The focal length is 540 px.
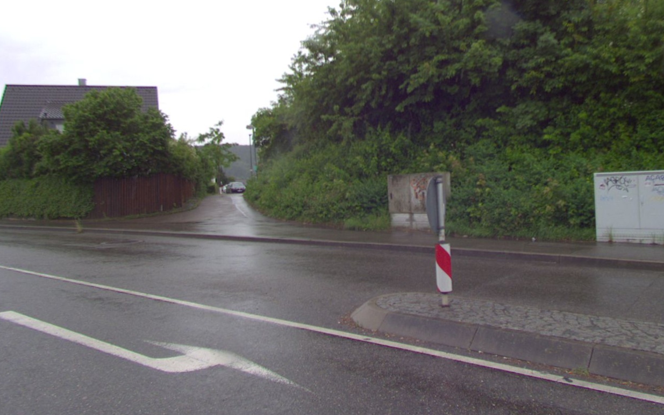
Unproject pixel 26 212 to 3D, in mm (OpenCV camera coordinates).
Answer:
(-13788, 167, 25132)

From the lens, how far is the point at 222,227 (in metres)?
18.3

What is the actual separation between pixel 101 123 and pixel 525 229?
57.8 feet

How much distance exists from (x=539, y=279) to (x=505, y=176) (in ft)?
9.35

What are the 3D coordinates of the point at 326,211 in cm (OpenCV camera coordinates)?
(-15, 12, 1717)

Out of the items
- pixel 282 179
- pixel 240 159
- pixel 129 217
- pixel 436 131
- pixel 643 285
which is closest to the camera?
pixel 643 285

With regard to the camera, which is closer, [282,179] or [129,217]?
[282,179]

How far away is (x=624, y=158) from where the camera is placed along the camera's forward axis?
45.9ft

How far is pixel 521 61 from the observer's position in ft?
49.7

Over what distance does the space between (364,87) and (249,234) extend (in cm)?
550

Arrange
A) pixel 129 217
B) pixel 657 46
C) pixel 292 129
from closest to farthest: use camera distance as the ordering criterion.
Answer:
1. pixel 657 46
2. pixel 129 217
3. pixel 292 129

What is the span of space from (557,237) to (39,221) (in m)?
22.1

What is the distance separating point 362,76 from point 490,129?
14.3 ft

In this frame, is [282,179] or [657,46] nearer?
[657,46]

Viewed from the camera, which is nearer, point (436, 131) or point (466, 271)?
point (466, 271)

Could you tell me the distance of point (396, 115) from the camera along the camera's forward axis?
727 inches

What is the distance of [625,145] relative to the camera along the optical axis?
1400 centimetres

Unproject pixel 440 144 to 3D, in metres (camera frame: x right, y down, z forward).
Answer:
(3.46, -1.94, 16.82)

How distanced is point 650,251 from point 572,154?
3.90m

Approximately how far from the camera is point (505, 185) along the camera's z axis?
45.5 feet

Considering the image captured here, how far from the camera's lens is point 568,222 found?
1251cm

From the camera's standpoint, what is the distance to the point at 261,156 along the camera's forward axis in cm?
3443

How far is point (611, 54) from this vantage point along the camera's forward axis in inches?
539
